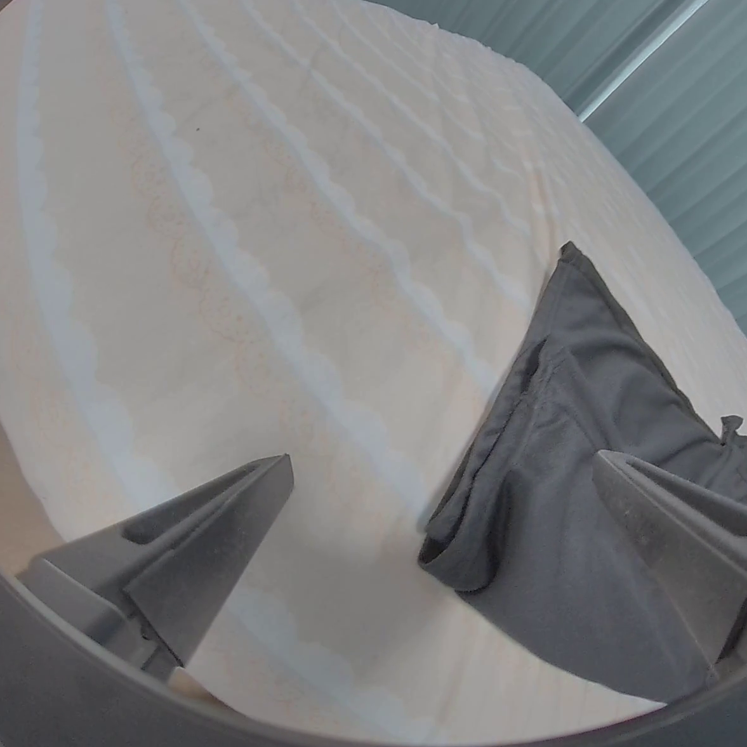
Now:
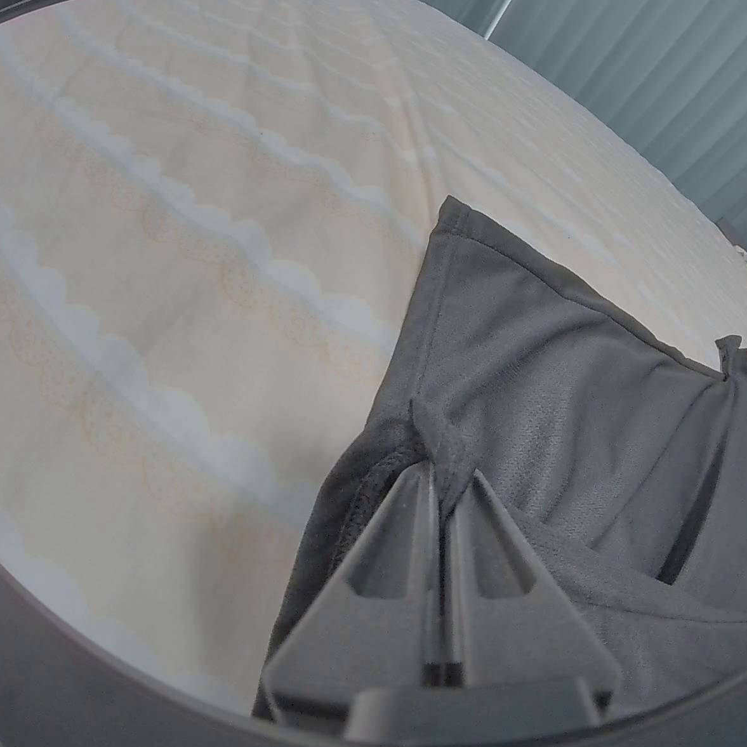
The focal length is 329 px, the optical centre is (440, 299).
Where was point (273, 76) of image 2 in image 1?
[456, 120]
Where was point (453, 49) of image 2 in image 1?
[561, 129]
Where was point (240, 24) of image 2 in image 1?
[424, 65]
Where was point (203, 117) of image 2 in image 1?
[421, 134]
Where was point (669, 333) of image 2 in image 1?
[686, 389]
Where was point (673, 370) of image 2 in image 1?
[683, 412]
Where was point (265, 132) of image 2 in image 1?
[460, 161]
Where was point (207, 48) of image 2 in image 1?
[409, 78]
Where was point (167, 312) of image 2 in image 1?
[421, 245]
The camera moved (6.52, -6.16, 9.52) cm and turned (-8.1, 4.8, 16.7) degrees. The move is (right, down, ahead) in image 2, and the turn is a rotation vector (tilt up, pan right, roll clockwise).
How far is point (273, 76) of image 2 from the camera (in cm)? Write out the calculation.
Same point in image 1: (456, 120)
Lens distortion: too large to triangulate
Estimated depth: about 23.2 cm
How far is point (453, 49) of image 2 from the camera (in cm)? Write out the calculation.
Same point in image 1: (561, 129)
Lens distortion: too large to triangulate
Estimated depth: about 57.7 cm
